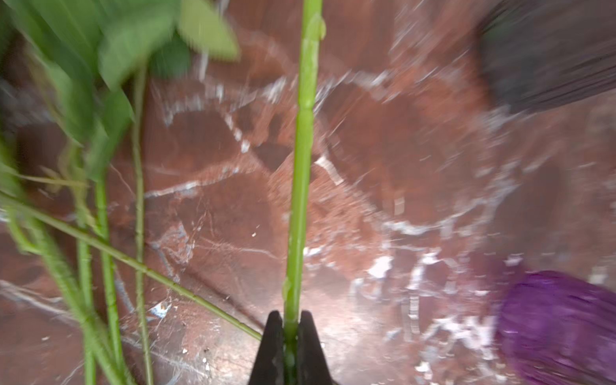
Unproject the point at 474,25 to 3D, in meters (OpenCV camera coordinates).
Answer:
(0.166, -0.158, 0.267)

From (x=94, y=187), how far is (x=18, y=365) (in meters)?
0.111

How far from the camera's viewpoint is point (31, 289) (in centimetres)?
15.7

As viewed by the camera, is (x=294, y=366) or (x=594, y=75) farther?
(x=594, y=75)

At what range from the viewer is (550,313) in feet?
0.818

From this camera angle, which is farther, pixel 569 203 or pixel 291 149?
pixel 569 203

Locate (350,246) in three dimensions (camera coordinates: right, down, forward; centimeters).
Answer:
(3.5, 4.2, 23.0)

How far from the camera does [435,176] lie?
258mm

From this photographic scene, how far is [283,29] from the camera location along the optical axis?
20.2cm

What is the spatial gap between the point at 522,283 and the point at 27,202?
40.0 cm

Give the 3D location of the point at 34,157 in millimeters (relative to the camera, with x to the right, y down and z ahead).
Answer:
(-170, -21, 153)

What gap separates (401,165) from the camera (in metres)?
0.245

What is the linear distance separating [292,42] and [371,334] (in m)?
0.238

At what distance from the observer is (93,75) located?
13.4 cm

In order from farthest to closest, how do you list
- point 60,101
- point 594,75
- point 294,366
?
point 594,75, point 60,101, point 294,366

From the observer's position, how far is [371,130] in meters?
0.233

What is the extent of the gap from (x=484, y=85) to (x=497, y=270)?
6.99 inches

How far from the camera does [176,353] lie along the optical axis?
0.187 m

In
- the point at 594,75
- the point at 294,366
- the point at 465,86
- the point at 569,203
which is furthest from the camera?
the point at 569,203

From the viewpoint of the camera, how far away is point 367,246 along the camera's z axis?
0.236 metres

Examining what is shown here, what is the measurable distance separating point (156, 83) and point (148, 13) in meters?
0.050

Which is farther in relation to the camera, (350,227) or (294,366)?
(350,227)

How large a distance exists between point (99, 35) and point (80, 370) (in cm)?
19.4
